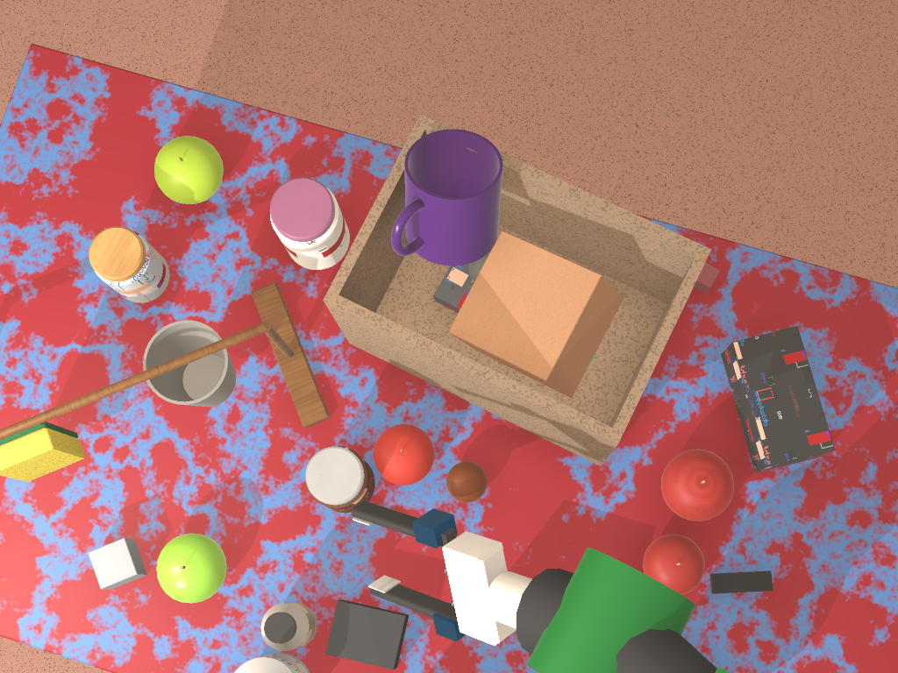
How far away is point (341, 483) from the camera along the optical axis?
132.7 cm

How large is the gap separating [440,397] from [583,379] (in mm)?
154

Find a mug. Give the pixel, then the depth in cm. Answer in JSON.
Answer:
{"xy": [445, 217], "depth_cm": 122.4}

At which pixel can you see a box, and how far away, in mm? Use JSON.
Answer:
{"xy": [777, 400], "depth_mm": 1362}

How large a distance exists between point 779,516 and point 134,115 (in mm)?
831

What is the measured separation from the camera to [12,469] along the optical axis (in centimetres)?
132.5

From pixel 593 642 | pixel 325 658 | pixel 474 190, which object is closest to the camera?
pixel 593 642

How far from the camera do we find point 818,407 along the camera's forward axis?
1.36 meters

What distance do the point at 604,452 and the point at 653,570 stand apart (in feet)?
0.47

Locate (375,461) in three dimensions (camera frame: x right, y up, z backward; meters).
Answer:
(-0.076, -0.129, -1.398)

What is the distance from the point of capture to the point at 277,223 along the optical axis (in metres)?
1.36

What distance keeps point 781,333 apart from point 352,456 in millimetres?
451

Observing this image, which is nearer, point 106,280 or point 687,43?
point 106,280

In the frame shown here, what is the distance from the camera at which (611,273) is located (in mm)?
1448

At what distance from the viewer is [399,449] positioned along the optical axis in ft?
4.53

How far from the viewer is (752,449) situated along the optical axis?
1.40m

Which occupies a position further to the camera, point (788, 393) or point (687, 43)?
point (687, 43)

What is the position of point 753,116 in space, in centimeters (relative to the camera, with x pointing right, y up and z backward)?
(49.4, 35.6, -219.3)

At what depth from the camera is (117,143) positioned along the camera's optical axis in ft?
4.98
